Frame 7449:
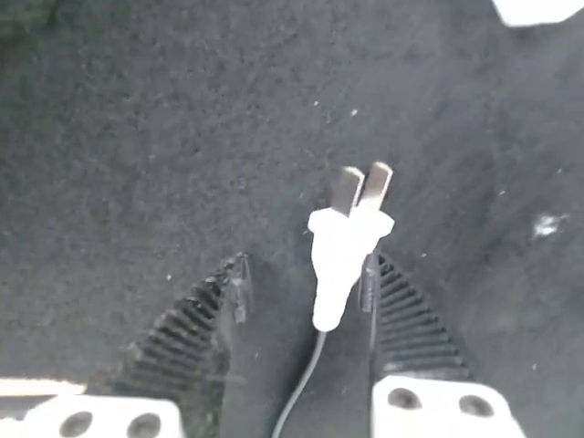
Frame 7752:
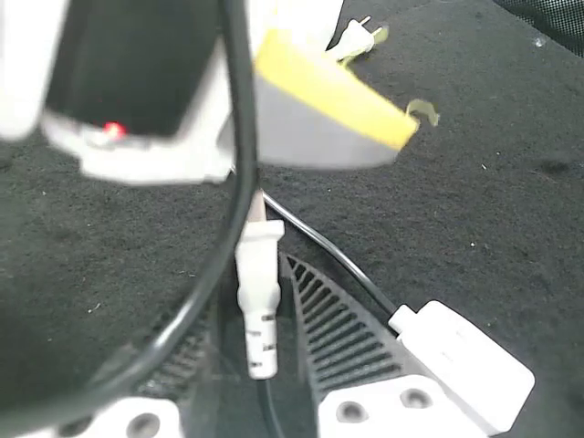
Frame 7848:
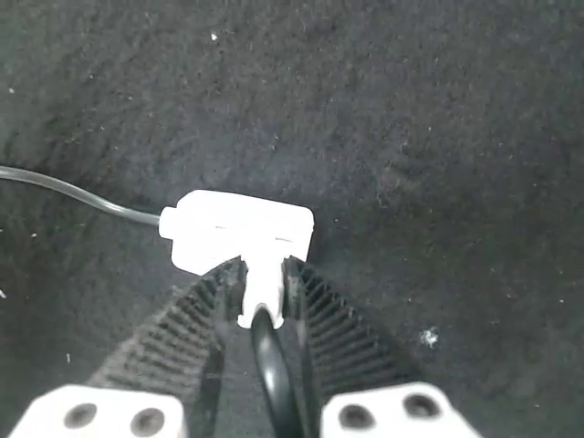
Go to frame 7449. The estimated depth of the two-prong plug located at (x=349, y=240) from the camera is 11.4 centimetres.
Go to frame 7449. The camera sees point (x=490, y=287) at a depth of 13.1 centimetres.
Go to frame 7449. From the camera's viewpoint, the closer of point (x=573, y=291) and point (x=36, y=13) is point (x=36, y=13).
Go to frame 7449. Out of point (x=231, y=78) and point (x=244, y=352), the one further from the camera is point (x=244, y=352).
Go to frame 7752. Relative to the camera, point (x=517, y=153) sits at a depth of 26.1 centimetres.
